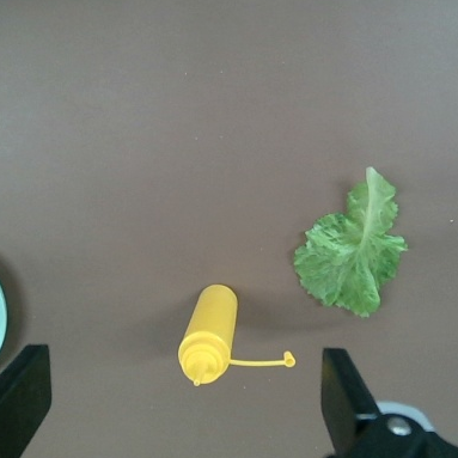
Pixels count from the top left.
By how much should the gripper move forward to bring its tips level with the yellow squeeze bottle at pixel (208, 340)?

10 inches

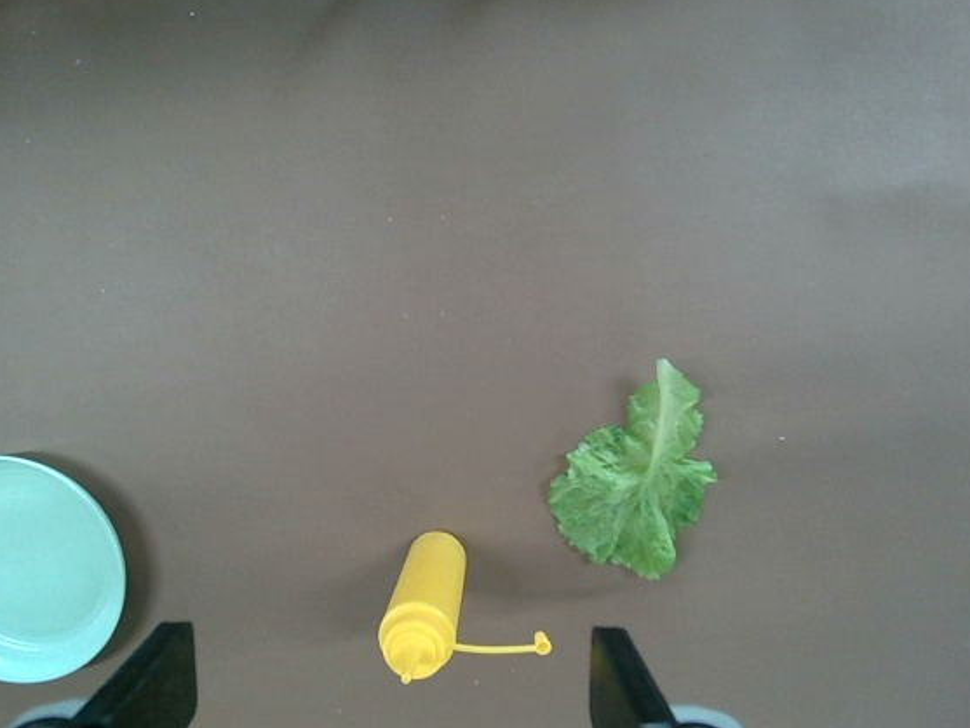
By how much should the gripper move forward to bring its tips level with the leaf at pixel (631, 490)?

14 inches

